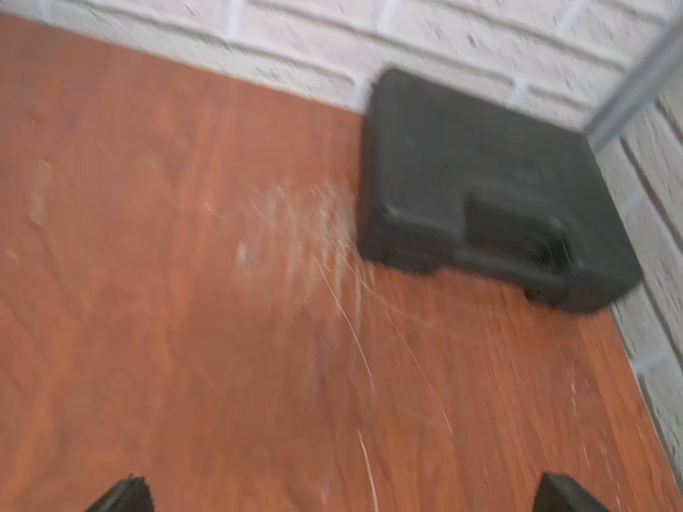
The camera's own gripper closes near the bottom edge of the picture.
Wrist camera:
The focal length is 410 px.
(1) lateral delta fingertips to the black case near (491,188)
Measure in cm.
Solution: Right by 11.6 cm
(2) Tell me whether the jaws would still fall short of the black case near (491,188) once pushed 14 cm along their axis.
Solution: Yes
